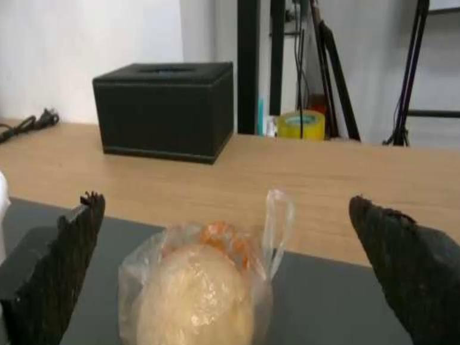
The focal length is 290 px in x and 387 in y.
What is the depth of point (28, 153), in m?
0.539
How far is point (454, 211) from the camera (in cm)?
29.8
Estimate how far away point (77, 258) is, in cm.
9.9
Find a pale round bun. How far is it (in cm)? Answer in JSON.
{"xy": [195, 326], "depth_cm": 16.6}
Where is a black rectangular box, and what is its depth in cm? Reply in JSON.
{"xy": [167, 111], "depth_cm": 43.1}
